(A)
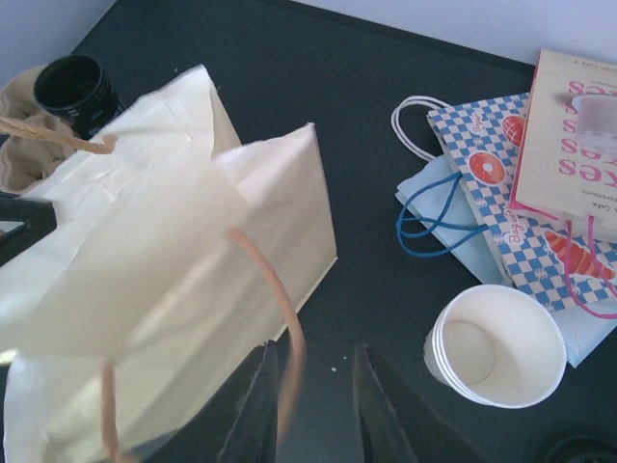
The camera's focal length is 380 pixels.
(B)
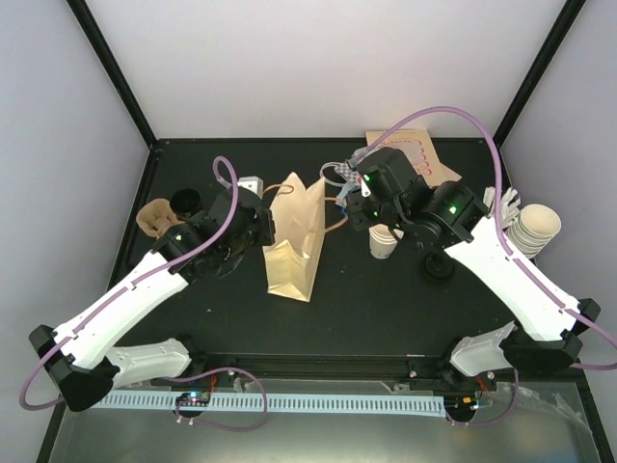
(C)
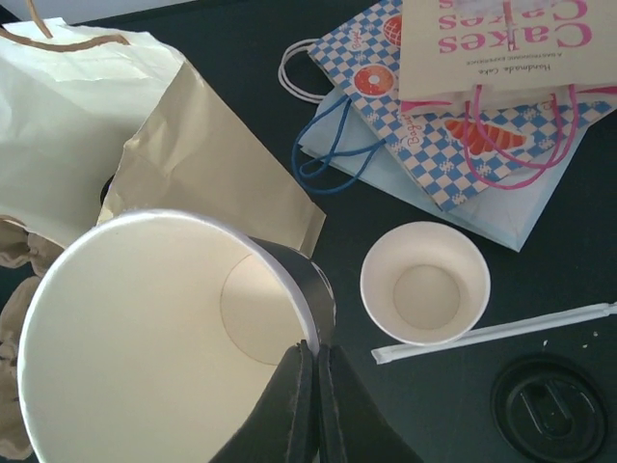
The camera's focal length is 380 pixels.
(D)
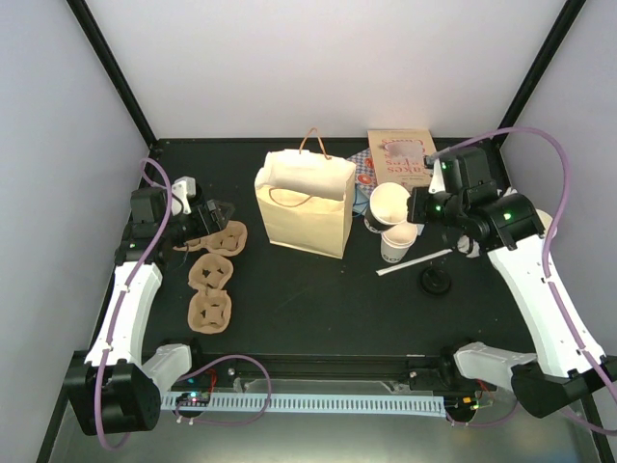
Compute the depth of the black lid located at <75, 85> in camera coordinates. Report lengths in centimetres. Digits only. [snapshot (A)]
50.1

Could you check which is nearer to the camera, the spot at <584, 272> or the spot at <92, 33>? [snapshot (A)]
spot at <584, 272>

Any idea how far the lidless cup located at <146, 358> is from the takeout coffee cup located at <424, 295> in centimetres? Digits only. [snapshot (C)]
28.4

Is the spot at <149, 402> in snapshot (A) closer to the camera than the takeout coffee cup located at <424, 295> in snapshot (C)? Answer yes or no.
yes

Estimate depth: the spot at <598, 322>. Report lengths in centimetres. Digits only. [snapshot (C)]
33.0

